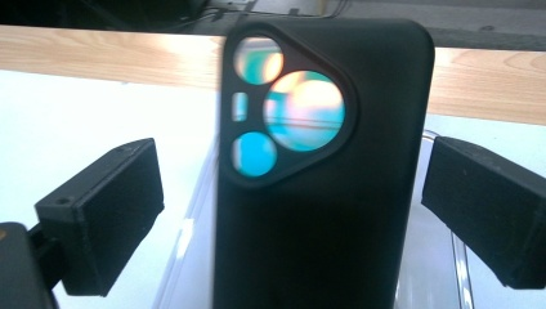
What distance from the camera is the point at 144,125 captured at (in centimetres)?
24.1

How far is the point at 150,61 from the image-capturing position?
12.66 inches

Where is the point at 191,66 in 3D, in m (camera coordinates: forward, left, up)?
(0.305, 0.089, 0.096)

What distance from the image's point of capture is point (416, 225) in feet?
0.547

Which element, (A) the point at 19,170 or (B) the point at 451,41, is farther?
(B) the point at 451,41

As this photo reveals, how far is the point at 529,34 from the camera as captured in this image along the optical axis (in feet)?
3.666

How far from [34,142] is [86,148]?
5.9cm

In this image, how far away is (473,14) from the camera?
1.208 metres

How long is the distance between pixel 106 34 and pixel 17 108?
14.7 cm

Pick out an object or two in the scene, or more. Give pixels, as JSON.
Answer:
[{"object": "black phone case", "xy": [322, 168]}]

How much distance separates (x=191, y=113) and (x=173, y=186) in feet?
0.223

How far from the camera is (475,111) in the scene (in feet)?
0.744

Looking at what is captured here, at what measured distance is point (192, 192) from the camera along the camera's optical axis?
0.200 meters

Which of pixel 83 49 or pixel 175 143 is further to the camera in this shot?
pixel 83 49

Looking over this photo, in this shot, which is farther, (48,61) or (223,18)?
(223,18)

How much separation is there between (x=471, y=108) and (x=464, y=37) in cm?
119.6

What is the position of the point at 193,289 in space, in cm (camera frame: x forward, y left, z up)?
(16.5, 4.7, -8.0)

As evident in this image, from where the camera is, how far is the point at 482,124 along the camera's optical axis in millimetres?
201
